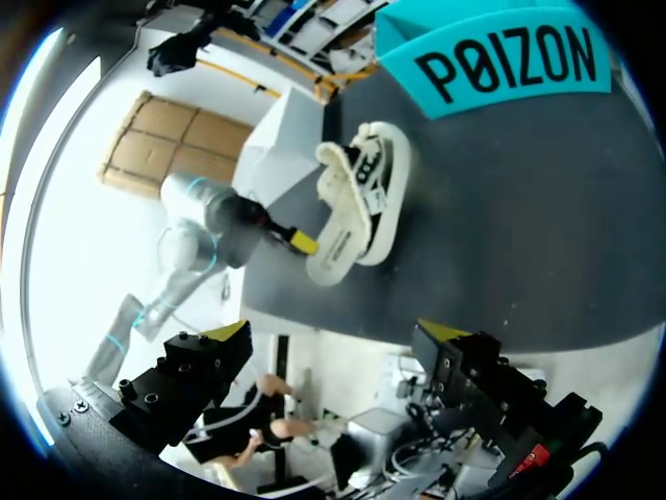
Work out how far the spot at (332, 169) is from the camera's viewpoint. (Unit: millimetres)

Depth: 350 mm.

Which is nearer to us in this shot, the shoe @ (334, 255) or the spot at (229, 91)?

The shoe @ (334, 255) sits closer.

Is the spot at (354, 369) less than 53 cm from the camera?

No

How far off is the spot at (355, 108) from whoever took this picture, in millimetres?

Maybe 509 mm.

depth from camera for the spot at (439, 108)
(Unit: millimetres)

That's 287 mm.

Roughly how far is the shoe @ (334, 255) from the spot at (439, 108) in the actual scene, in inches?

They're about 11.9 in apart.

